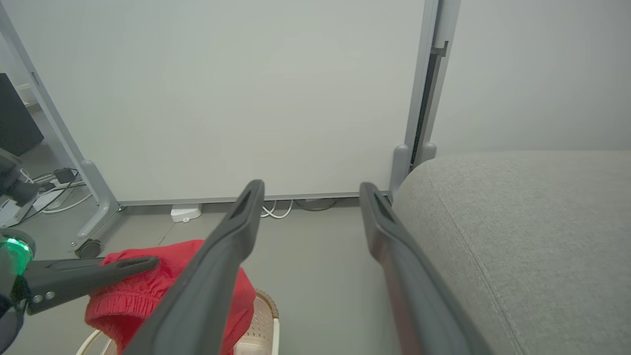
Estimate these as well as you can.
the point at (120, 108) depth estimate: 623 mm
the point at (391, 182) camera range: 749 mm
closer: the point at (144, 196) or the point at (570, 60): the point at (570, 60)
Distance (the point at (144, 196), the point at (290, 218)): 489 mm
